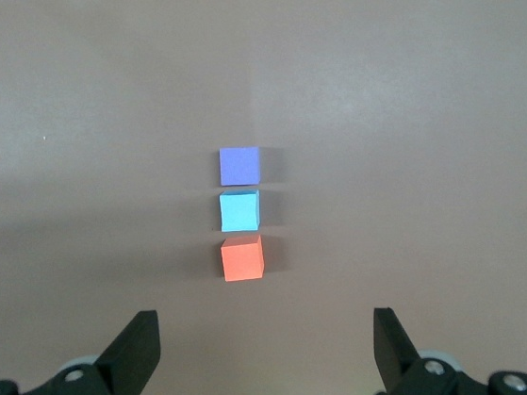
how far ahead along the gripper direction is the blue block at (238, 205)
437 mm
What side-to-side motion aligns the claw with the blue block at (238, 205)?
left 70 mm
